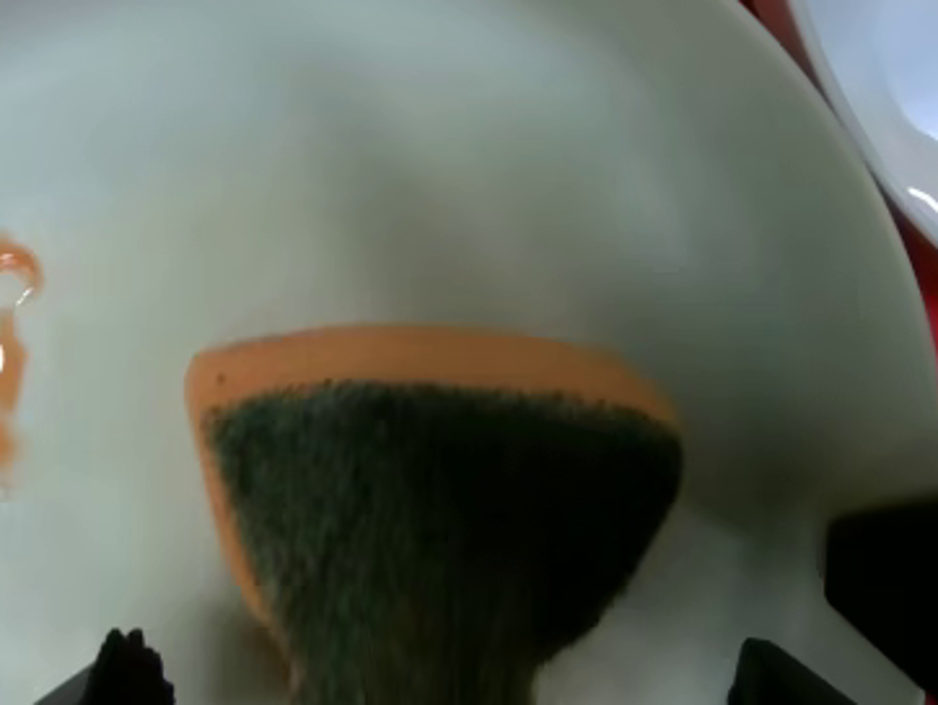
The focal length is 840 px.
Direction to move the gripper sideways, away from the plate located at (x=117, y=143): right.
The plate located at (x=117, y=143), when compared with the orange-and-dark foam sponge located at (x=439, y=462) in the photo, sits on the left.
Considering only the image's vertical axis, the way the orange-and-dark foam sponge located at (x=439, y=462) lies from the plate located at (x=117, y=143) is down.
